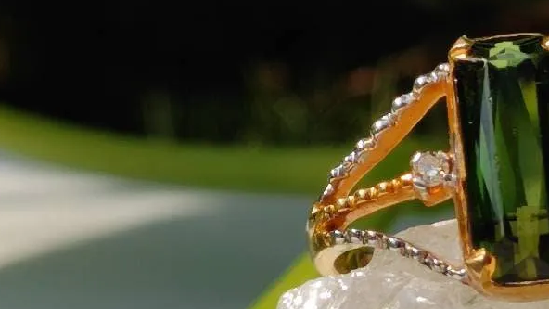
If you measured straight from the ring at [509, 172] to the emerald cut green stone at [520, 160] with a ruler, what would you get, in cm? about 0.1 centimeters
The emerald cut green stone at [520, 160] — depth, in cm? about 16.2 centimeters
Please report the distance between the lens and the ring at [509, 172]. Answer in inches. about 6.4 inches
